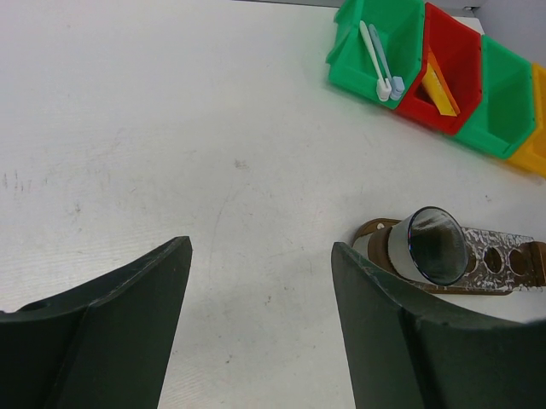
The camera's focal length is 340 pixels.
The spot at (99, 203) sits thirty-seven centimetres from the camera.
The spot at (42, 100) sits thirty-seven centimetres from the camera.
The spot at (309, 240) sits forty-five centimetres from the camera.
The spot at (190, 365) sits thirty-six centimetres from the camera.
